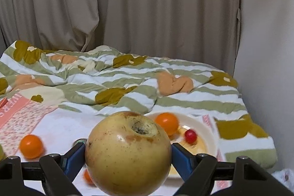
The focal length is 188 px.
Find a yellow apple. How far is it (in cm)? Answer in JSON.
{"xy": [128, 153], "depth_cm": 10.7}
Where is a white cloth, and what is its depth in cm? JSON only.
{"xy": [64, 127], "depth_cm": 45.9}
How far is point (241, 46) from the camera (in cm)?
114.1
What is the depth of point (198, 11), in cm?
123.3
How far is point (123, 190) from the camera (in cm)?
10.8
